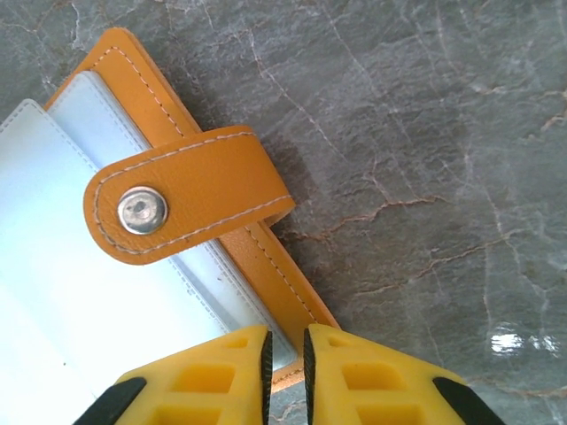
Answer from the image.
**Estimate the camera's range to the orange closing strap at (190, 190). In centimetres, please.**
7.1 centimetres

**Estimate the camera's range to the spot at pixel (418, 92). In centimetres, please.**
8.1 centimetres

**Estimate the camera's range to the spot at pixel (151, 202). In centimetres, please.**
6.8 centimetres

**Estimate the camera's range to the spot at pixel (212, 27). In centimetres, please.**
9.2 centimetres

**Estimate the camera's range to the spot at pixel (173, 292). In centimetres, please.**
9.4 centimetres

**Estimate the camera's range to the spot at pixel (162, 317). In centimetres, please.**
9.6 centimetres

